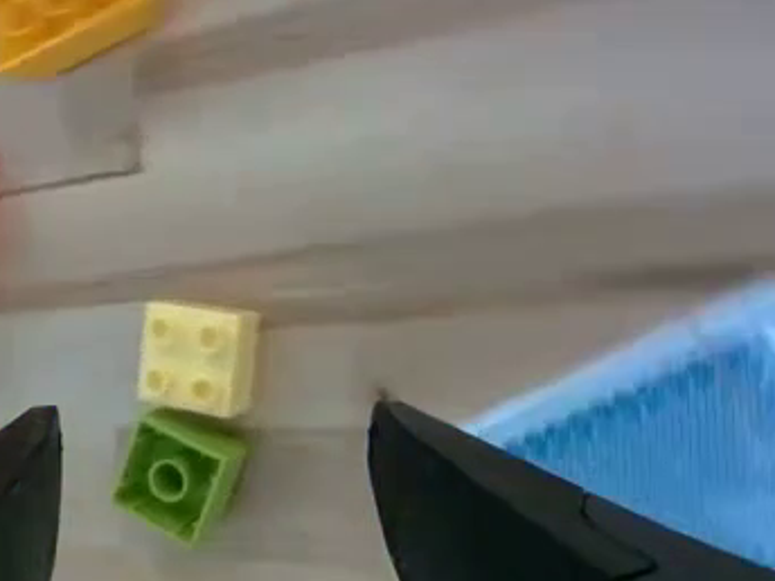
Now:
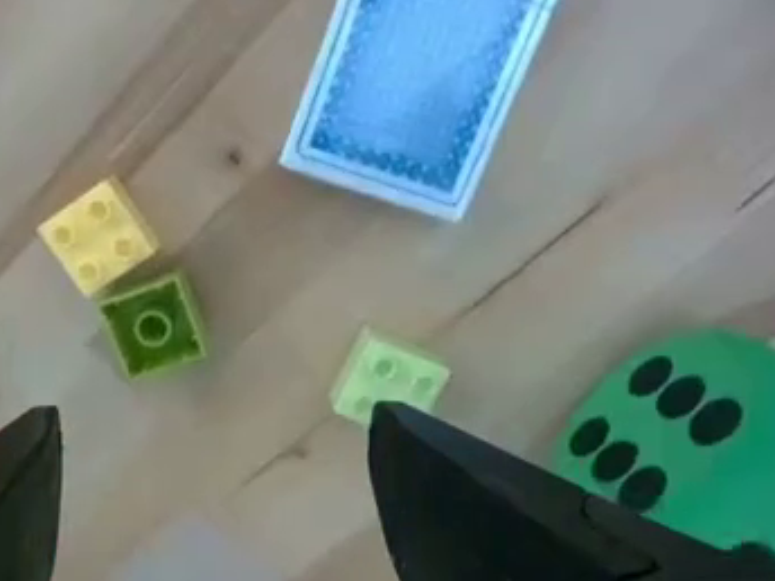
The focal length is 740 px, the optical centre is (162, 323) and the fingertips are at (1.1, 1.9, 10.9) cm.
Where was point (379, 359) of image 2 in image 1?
out of view
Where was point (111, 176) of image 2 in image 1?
[254, 313]
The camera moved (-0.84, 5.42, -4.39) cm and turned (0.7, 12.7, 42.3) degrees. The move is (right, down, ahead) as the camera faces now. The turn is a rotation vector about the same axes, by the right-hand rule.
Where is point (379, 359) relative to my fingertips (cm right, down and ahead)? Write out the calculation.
Match in image 1: out of view, so can't triangulate
Depth ~ 26.5 cm
Right of the camera = (x - centre x) * depth / focal length = (379 - 162) * 26.5 / 740 = 7.8 cm
Down from the camera = (y - centre y) * depth / focal length = (359 - 323) * 26.5 / 740 = 1.3 cm
From the fingertips = (right, down, depth) - fingertips = (7.8, 1.3, 26.5) - (1.1, 1.9, 10.9) = (6.7, -0.6, 15.6) cm
Would the fingertips close on that exact spot? no
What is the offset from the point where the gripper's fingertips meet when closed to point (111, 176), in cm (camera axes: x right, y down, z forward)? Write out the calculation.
Match in image 1: (254, 313)
Lens distortion: small
With the camera's turn undone = (254, 313) rotated by (-0.7, -12.7, -42.3) degrees = (76, 320)
Parallax in y = 320 - 176 = 144 px
Pixels from centre = 320 - 323 = -3 px
Depth = (focal length * move down - pixels from centre * move ahead) / parallax = (740 * 5.42 - (-3) * (-4.39)) / 144 = (4010.8 - 13.17) / 144 = 3997.63 / 144 = 27.8 cm
Right of the camera = (x - centre x) * depth / focal length = (111 - 162) * 27.8 / 740 = -1.9 cm
Down from the camera = (y - centre y) * depth / focal length = (176 - 323) * 27.8 / 740 = -5.5 cm
From the fingertips = (right, down, depth) - fingertips = (-1.9, -5.5, 27.8) - (1.1, 1.9, 10.9) = (-3.0, -7.4, 16.9) cm
Would the fingertips close on that exact spot? no
